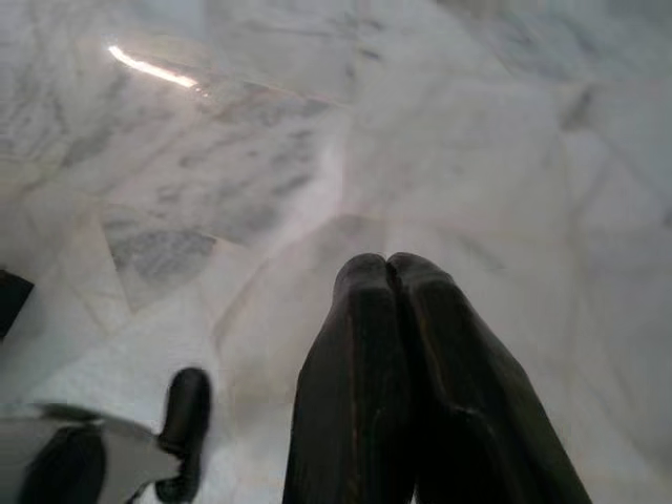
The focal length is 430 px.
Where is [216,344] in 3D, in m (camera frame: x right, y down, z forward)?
(-0.200, 0.165, 0.711)

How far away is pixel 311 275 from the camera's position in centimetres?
73.4

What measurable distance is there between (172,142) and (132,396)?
0.48 meters

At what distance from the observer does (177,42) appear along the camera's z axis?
903mm

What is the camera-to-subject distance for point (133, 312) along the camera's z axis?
2.438 feet

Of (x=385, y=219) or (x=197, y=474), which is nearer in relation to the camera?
(x=197, y=474)

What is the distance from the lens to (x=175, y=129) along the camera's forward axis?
84.6 centimetres

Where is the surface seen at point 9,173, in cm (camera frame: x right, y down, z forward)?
(-66.9, -15.0, 86.4)

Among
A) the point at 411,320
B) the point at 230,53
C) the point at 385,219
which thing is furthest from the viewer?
the point at 230,53

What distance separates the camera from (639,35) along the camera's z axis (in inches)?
33.82

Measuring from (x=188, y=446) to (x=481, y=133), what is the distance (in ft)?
2.49

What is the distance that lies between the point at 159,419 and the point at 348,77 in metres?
0.72

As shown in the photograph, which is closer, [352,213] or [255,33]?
[352,213]

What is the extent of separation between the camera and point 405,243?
75.2cm

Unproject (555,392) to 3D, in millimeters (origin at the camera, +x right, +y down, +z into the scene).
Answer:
(362, 239, 689)

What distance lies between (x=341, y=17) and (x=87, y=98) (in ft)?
1.85

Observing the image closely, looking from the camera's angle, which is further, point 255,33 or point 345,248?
point 255,33

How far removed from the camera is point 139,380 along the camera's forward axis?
0.71 meters

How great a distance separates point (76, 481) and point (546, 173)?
2.811 ft

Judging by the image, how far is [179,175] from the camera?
81.3 cm

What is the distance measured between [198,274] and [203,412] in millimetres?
230

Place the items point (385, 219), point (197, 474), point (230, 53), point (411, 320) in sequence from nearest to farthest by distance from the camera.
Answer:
1. point (411, 320)
2. point (197, 474)
3. point (385, 219)
4. point (230, 53)

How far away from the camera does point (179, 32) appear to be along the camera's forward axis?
909mm
